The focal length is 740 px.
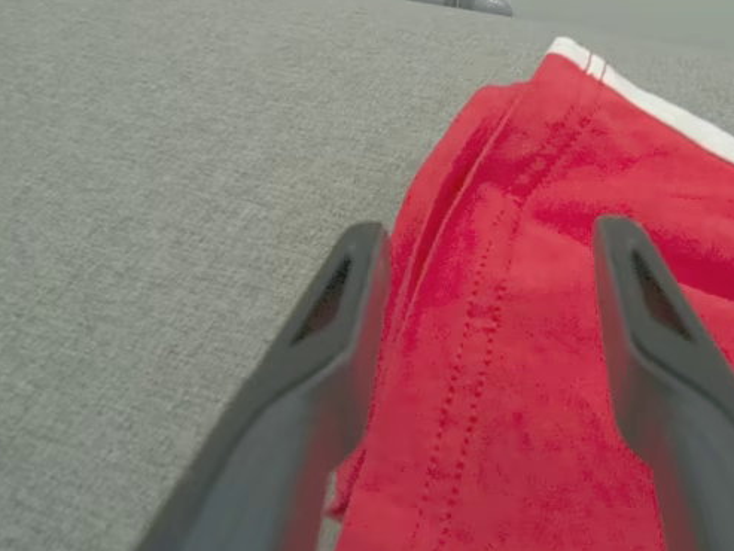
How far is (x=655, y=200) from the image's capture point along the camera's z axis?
0.17 m

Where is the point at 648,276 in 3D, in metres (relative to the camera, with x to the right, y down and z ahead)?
(0.036, 0.000, 0.093)

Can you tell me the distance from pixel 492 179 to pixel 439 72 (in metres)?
0.15

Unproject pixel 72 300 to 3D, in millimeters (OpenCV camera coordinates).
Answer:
(-82, 6, 220)

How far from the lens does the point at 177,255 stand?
0.751ft

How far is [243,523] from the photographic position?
0.229 ft

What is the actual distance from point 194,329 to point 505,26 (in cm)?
22.4

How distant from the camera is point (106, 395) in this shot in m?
0.20

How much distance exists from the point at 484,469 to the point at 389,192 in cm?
12.6

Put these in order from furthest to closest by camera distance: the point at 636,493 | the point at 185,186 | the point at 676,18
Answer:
the point at 676,18, the point at 185,186, the point at 636,493

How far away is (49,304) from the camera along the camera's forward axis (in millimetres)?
220

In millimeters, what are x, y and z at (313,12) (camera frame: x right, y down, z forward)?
(-27, -129, 356)

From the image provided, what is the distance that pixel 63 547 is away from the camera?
17.2 centimetres

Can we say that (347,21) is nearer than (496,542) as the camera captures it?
No

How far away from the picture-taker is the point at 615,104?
180mm

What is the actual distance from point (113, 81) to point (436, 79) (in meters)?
0.13

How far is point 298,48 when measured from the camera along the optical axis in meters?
0.32

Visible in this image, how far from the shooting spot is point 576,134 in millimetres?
174

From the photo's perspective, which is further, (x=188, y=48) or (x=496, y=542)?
(x=188, y=48)

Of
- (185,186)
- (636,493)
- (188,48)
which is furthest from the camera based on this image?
(188,48)

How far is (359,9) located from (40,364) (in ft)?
0.77

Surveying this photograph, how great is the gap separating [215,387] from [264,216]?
0.210 feet

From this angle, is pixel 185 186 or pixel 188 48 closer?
pixel 185 186
